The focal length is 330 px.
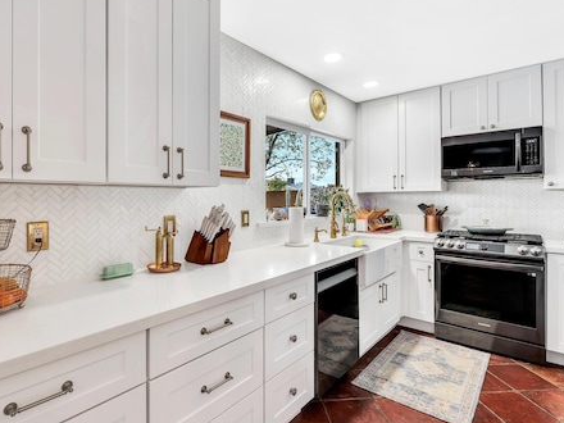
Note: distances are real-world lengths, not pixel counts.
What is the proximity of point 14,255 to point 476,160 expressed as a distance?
3.72m

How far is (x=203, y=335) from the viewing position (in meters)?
1.34

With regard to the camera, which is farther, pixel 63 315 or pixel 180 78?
pixel 180 78

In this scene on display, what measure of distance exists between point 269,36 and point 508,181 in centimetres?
281

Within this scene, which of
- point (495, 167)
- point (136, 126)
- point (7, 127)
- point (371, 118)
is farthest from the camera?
point (371, 118)

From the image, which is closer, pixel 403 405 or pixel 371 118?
pixel 403 405

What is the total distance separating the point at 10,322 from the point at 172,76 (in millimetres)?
1215

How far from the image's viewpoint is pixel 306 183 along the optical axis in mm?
3370

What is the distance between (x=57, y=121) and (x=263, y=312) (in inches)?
48.1

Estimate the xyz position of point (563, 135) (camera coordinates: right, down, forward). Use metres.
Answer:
(2.42, -0.67, 2.98)

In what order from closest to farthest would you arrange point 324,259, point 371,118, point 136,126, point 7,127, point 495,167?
point 7,127
point 136,126
point 324,259
point 495,167
point 371,118

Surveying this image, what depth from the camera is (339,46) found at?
2.55 meters

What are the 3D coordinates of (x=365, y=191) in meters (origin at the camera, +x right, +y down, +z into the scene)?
(1.01, -0.26, 4.09)

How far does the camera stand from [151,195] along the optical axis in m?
1.89

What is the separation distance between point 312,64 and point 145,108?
185cm

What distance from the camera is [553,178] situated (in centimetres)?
306

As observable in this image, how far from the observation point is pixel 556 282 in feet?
9.10

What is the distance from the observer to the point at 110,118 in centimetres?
134

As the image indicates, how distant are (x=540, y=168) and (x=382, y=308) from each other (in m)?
1.87

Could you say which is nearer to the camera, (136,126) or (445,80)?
(136,126)

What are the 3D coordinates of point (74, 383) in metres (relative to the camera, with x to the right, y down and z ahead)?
(-0.61, 0.50, 0.96)

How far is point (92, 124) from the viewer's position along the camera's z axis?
4.23 feet

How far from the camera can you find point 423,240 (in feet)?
10.9
